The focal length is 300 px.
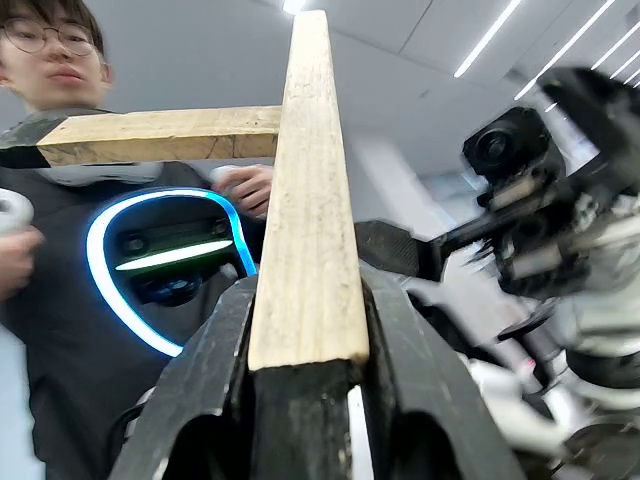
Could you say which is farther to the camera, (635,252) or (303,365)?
(635,252)

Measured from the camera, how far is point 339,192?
85 mm

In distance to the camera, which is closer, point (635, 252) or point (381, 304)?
point (381, 304)

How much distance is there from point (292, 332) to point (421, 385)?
0.086 ft

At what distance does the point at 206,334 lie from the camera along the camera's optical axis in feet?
0.202

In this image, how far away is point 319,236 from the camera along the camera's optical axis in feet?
0.249

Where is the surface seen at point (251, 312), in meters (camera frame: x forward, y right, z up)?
(0.066, -0.014, -0.012)

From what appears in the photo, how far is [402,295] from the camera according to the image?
0.217ft

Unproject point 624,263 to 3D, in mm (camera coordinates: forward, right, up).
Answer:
(206, 210, -3)

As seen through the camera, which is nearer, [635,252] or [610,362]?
[635,252]

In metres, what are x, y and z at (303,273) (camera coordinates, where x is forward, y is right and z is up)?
(0.070, -0.003, -0.003)

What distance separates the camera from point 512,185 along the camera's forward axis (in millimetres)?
183

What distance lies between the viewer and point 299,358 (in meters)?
0.060

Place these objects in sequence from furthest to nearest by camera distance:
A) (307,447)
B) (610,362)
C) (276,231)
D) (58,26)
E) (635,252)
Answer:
(58,26) > (610,362) > (635,252) > (276,231) > (307,447)

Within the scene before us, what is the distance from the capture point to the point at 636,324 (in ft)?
0.753

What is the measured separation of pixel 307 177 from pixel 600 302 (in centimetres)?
27.6

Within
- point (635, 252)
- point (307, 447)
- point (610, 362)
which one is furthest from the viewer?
point (610, 362)

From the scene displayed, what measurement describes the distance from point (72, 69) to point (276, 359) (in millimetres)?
691

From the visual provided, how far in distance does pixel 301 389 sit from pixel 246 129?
0.368ft

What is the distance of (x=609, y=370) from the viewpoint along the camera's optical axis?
262 mm

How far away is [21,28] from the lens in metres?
0.457

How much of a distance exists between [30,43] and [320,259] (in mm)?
697
